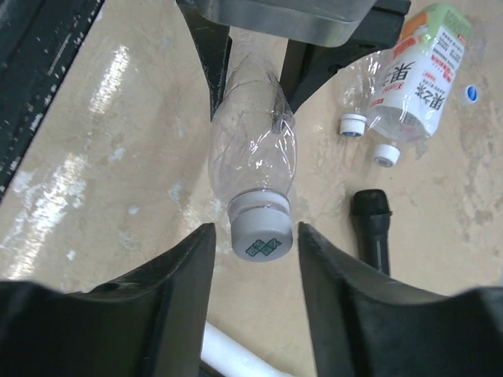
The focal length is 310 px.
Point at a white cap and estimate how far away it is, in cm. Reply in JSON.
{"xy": [259, 214], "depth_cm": 14.1}
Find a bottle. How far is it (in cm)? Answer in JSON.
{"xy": [252, 161], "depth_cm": 15.8}
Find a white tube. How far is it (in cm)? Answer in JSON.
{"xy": [222, 353], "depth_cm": 31.2}
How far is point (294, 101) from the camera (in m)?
0.193
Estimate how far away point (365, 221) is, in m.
0.380
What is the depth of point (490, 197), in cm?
52.5
